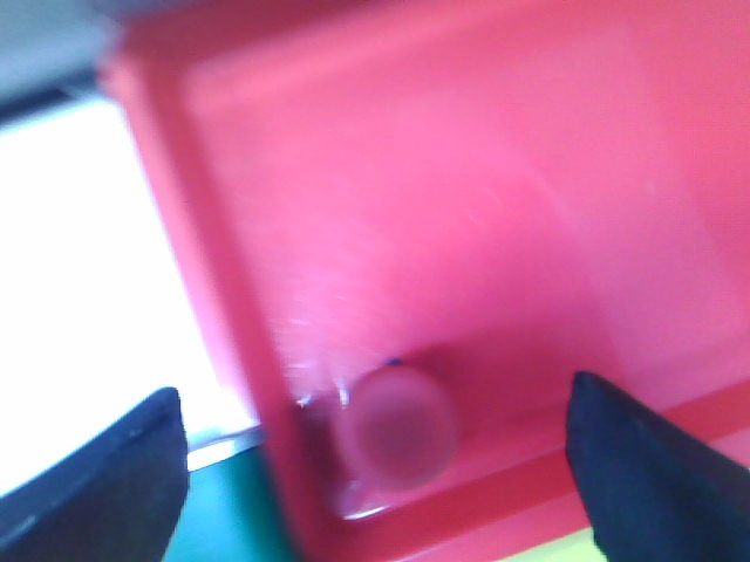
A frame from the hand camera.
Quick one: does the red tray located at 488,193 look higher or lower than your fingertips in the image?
Higher.
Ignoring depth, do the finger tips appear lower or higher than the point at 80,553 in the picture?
Higher.
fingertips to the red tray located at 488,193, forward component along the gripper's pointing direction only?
0.180 m.
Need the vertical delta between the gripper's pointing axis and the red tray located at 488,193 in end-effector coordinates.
0.006 m up.
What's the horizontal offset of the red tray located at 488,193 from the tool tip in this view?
0.053 m right.
